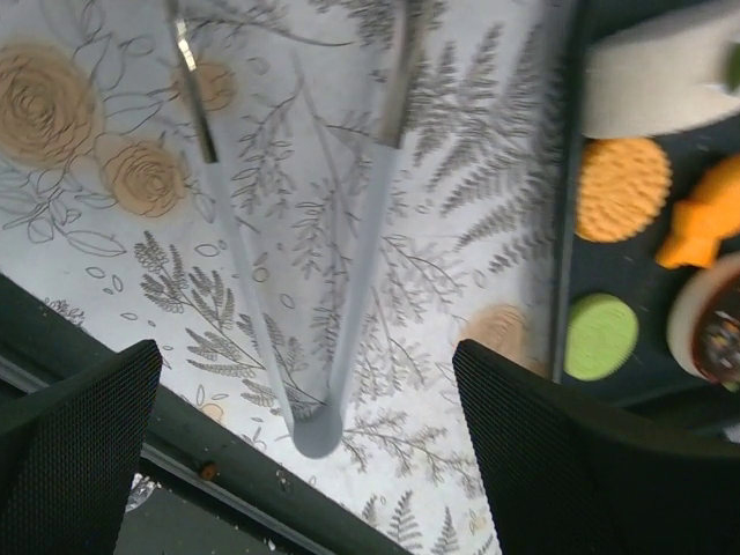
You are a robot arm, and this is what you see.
[request] A robot computes the horizontal offset from the orange cookie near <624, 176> to the orange fish-shaped sweet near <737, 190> in image pixels, with x increasing rightward. Is that offset positive or negative?
[reply] Positive
[request] Which way, left or right in the image, would the orange cookie be shoved if the orange fish-shaped sweet were pushed straight into it?
[reply] Left
[request] Suppose the image is mirrored so that its top and bottom trade places. Is the black tray near <651, 387> then on the right or left side?
[reply] Right
